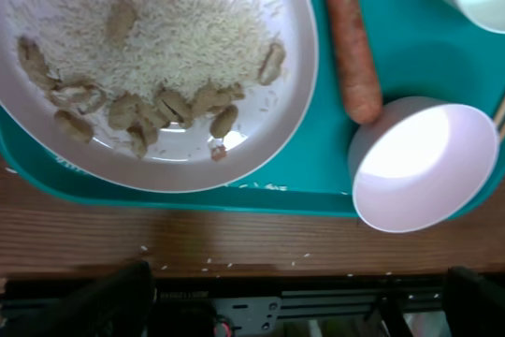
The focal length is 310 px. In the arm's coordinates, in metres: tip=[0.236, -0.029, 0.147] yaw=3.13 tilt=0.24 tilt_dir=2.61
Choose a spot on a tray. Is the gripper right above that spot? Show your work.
Tray: pixel (446, 61)
Where the gripper would land: (254, 103)
Offset right in the picture ≈ 0.153 m
Offset up in the picture ≈ 0.023 m
Picture right, in the arm's axes = (cos(yaw), sin(yaw)) = (cos(3.13), sin(3.13)) = (-1.000, 0.012)
Picture up, in the arm's axes = (-sin(yaw), cos(yaw)) = (-0.012, -1.000)
Move = offset right × picture right + offset up × picture up = 0.153 × (-1.000, 0.012) + 0.023 × (-0.012, -1.000) = (-0.153, -0.021) m
New position = tip + move = (0.236, -0.029) + (-0.153, -0.021) = (0.083, -0.050) m
Length of the move = √((-0.153)² + (-0.021)²) = 0.154 m
Lined up (within 0.02 m)? 0.154 ≥ 0.02, so no
